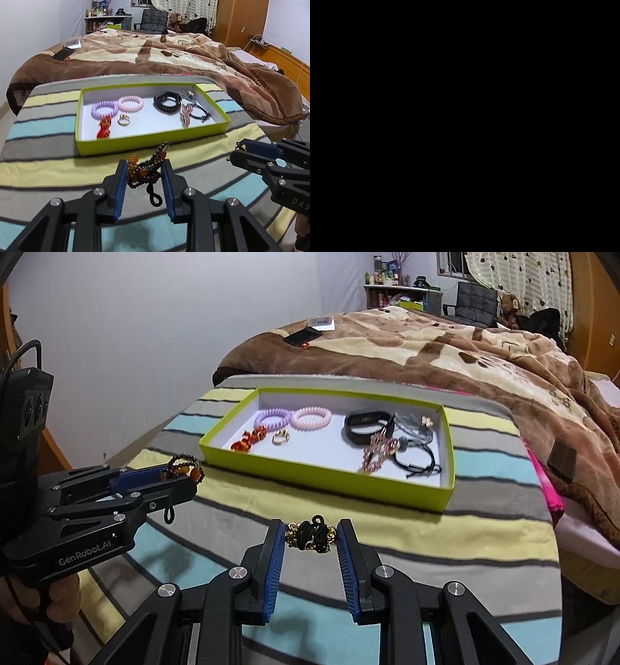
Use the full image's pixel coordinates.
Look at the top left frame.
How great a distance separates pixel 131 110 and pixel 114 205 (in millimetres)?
229

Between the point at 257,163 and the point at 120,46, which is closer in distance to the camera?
the point at 257,163

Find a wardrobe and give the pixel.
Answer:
(242, 3)

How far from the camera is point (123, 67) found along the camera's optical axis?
57.3 cm

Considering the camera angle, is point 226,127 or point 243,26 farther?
point 243,26

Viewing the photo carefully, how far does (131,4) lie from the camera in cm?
196.3

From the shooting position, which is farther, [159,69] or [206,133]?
[159,69]

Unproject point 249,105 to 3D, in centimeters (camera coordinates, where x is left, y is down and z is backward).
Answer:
(-43.9, -9.2, -57.2)

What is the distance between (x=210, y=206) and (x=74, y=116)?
271mm

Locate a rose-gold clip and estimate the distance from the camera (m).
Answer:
(185,115), 0.299 m

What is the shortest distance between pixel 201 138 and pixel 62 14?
221.1 cm

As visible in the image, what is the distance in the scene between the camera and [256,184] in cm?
19.8

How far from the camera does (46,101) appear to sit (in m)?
0.275

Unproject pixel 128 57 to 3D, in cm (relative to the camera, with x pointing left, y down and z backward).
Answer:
(14.0, -36.9, -72.3)

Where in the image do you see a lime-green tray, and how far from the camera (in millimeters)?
(149, 140), 216 millimeters

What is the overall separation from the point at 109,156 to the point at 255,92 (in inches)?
31.85

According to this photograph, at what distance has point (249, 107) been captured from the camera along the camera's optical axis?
1.862 feet

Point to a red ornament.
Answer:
(104, 129)

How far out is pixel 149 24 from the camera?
6.776 ft

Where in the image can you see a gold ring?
(123, 120)

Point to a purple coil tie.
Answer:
(105, 110)

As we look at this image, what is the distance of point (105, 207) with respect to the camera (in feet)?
0.223

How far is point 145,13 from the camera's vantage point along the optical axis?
199.0cm
